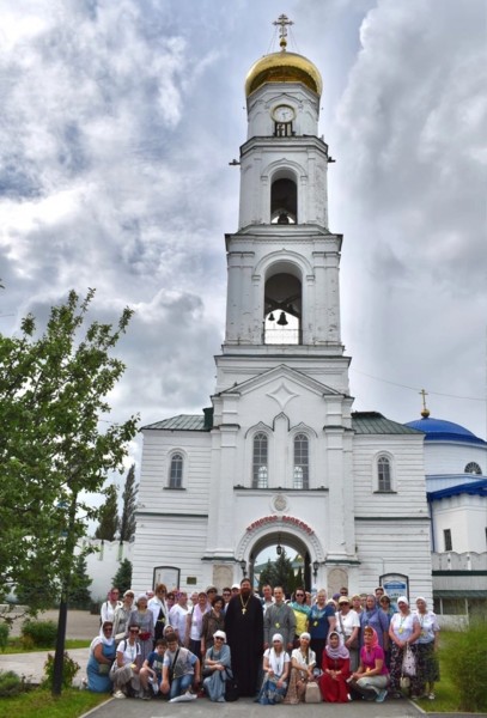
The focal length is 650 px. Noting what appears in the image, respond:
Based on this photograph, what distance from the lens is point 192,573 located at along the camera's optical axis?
23203 mm

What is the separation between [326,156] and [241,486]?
650 inches

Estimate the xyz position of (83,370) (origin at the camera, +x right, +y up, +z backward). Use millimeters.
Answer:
(-2672, -189, -10906)

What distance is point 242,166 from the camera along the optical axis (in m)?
31.0

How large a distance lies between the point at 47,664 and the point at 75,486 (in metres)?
3.71

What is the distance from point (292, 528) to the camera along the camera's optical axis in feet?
75.3

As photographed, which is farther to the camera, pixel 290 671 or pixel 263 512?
pixel 263 512

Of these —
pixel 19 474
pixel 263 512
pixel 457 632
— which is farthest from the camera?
pixel 263 512

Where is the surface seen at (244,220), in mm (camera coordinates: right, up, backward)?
(54, 6237, -29531)

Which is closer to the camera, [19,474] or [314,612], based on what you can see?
[19,474]

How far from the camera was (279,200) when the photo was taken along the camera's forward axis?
3194 cm

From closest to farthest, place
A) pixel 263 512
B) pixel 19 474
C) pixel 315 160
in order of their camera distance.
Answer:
pixel 19 474, pixel 263 512, pixel 315 160

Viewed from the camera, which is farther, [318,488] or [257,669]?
[318,488]

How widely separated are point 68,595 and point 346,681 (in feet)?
15.6

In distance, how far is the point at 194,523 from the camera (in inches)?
939

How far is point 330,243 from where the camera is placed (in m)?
28.2

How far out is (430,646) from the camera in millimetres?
11109

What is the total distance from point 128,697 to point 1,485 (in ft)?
15.6

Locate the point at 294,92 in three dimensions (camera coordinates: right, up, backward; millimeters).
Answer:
(2509, 12981, -31906)

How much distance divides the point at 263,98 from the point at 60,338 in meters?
25.2

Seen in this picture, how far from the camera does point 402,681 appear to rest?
11523mm

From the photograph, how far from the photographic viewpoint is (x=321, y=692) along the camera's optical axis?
1080 cm

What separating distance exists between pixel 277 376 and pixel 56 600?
54.2ft
